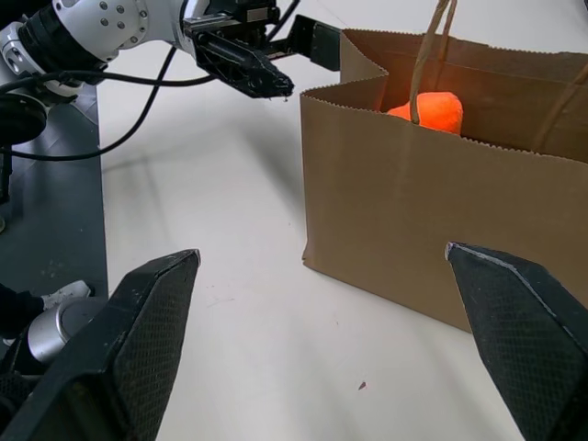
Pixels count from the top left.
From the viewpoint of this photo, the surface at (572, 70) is 21.2cm away.
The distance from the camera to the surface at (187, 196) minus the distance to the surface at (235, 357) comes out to 9.1cm.
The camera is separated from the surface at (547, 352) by 6.3cm.
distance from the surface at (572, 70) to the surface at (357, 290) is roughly 19.4cm
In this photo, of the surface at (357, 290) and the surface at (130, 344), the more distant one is the surface at (357, 290).
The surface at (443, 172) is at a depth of 16.5cm.
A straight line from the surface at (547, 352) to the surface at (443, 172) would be 11.5cm long.
